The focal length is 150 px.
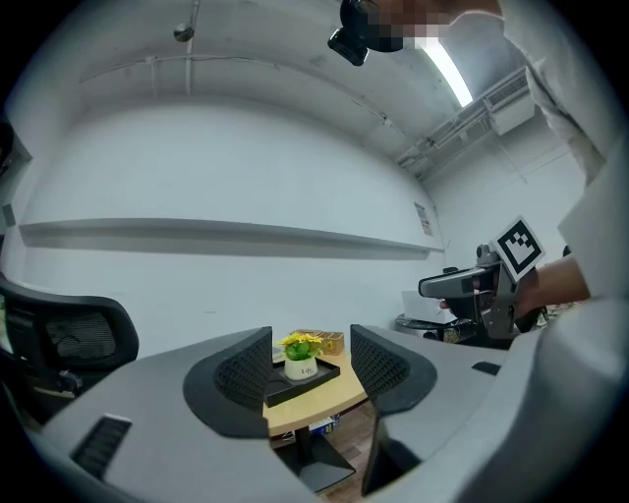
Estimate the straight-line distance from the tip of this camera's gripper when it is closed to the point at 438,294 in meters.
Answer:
0.166

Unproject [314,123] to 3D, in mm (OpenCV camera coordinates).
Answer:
(-22, -1602, 1485)

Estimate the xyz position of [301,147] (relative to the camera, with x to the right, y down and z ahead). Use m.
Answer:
(-0.137, -0.991, 1.222)

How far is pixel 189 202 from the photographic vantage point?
0.678 m

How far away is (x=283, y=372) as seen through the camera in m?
0.502

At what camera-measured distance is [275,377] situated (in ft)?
1.460

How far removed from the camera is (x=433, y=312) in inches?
34.26

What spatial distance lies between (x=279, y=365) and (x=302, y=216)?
2.878 feet

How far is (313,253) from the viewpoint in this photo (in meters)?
1.141

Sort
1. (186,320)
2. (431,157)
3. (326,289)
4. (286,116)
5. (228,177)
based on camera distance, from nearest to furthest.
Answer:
(186,320), (228,177), (326,289), (286,116), (431,157)

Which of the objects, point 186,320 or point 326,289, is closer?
point 186,320

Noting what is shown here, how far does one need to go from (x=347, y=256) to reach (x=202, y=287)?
1.105 m

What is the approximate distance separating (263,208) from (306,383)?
912mm

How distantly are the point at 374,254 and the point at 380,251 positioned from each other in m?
0.126

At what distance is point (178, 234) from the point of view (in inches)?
28.90

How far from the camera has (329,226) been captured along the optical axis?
1.084 metres

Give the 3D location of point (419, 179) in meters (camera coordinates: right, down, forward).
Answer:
(2.293, -1.638, 2.705)

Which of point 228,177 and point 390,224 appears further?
point 390,224

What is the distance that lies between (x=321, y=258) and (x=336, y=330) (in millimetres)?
569

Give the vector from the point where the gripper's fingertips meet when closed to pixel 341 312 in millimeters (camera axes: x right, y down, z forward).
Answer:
(194, 420, 1000)

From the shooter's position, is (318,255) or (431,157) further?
(431,157)

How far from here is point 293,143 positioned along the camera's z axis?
119.2 centimetres

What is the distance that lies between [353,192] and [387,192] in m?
0.691

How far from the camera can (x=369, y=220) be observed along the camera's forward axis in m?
1.332

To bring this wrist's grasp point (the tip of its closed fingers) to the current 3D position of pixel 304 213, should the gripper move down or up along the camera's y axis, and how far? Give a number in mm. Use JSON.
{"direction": "up", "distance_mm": 328}

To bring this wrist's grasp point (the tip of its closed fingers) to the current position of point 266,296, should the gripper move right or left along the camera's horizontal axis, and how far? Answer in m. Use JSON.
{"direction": "left", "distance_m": 0.320}

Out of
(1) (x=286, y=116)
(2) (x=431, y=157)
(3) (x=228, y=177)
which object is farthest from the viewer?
(2) (x=431, y=157)
